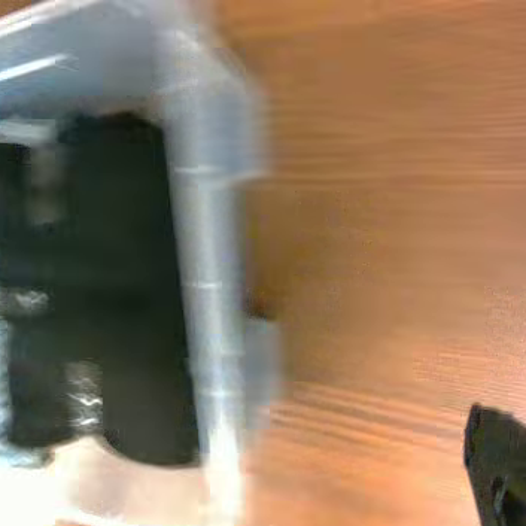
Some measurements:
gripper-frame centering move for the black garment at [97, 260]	Left by 5 centimeters and down by 3 centimeters.
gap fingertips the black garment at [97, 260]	17 centimeters.
